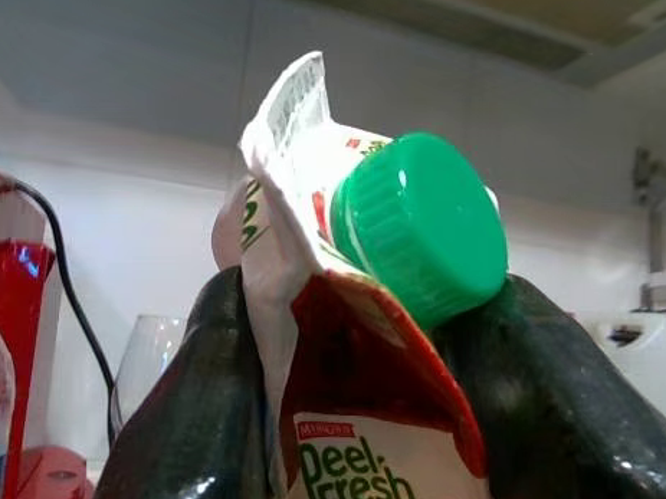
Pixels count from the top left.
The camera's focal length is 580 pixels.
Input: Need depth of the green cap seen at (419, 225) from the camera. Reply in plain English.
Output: Along the camera's viewing axis, the green cap seen at (419, 225) is 7.0 centimetres out.
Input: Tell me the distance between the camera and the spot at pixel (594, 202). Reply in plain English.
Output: Measured from the camera, the spot at pixel (594, 202) is 80.7 centimetres away.
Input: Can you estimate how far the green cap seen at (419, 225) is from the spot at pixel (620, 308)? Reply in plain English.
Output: The vector from the spot at pixel (620, 308) to the green cap seen at (419, 225) has a length of 83.3 centimetres.
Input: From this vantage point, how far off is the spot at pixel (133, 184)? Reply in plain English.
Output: The camera's distance to the spot at pixel (133, 184) comes out to 56.5 centimetres.
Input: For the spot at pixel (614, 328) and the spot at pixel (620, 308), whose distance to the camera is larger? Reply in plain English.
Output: Given the spot at pixel (614, 328) and the spot at pixel (620, 308), the farther one from the lens is the spot at pixel (620, 308).
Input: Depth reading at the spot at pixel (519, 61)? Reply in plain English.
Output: Along the camera's viewing axis, the spot at pixel (519, 61) is 79.2 centimetres out.
